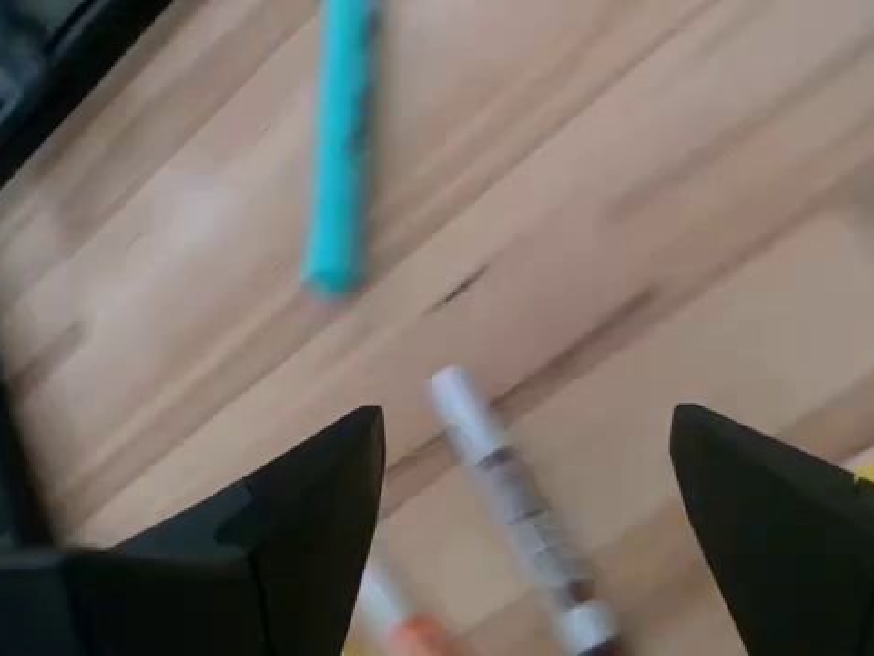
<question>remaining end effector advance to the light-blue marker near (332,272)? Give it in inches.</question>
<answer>4.0</answer>
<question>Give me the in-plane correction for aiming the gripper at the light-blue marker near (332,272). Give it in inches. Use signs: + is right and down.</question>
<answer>-2.4, -0.2</answer>
